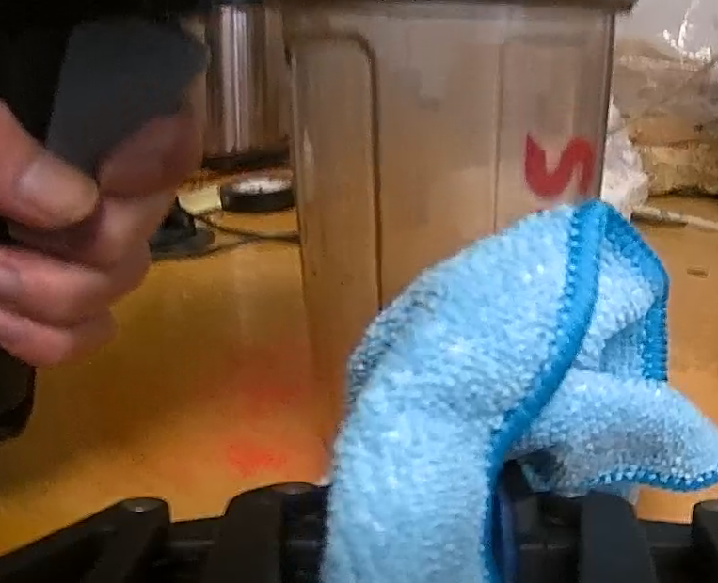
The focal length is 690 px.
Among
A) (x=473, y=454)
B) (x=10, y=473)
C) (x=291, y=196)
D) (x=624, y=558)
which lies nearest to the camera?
(x=624, y=558)

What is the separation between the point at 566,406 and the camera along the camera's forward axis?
0.100 metres

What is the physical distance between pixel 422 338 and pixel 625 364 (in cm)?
4.0

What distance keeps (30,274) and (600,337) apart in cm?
13.5

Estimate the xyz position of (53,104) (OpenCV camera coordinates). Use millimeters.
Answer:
(-74, -44, 152)

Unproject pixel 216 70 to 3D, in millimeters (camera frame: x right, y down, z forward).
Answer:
(-164, -250, 755)

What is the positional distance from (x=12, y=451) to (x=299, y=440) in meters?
0.119

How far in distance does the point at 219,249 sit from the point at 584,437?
416 millimetres

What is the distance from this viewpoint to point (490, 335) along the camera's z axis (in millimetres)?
97

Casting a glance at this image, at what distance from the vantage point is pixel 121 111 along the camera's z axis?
15.8 centimetres

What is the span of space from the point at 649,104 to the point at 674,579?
766 millimetres

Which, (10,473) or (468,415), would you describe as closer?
(468,415)

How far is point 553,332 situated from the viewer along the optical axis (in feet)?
0.317

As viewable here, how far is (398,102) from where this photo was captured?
143 millimetres

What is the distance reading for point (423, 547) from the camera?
0.087 meters

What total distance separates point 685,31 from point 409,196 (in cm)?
73.4

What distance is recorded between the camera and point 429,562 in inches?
3.39

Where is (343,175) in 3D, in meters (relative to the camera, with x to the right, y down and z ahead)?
(-0.004, -0.026, 0.156)

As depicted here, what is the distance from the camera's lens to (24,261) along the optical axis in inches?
6.44

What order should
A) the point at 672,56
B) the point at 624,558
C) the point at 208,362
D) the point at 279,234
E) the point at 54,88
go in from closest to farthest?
the point at 624,558 < the point at 54,88 < the point at 208,362 < the point at 279,234 < the point at 672,56

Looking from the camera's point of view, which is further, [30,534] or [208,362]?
[208,362]

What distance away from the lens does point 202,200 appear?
2.048ft

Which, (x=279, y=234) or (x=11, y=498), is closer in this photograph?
(x=11, y=498)
